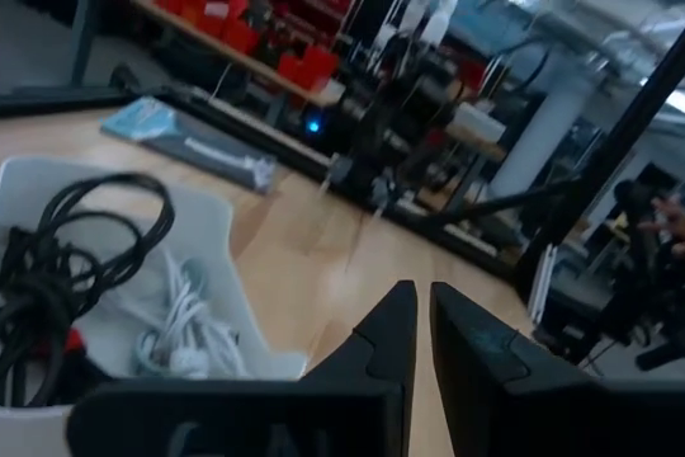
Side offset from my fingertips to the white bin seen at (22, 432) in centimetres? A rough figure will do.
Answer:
left by 15
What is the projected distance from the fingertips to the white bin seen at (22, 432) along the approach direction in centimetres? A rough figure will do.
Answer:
2
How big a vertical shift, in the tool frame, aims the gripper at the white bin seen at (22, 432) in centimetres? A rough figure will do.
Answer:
down by 6
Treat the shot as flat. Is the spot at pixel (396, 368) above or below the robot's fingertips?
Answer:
below
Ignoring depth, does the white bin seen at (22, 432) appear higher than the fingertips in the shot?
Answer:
no
